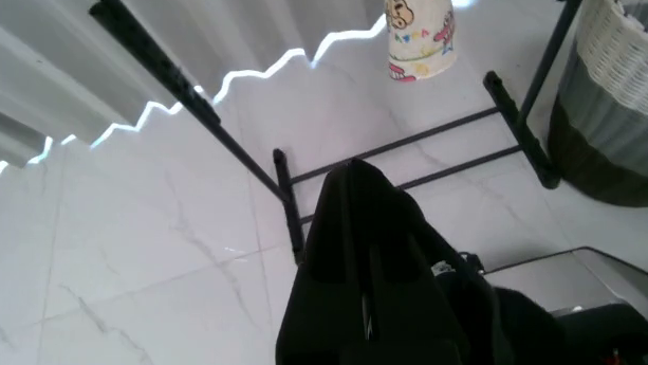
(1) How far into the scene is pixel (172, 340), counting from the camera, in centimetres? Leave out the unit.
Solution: 96.1
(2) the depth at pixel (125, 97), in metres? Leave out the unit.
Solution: 1.237
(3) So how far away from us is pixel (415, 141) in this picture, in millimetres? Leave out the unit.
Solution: 1044
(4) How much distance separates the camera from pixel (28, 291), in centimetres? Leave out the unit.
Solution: 114.0
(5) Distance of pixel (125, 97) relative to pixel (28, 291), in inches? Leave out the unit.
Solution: 29.0
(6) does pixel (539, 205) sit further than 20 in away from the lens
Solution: Yes
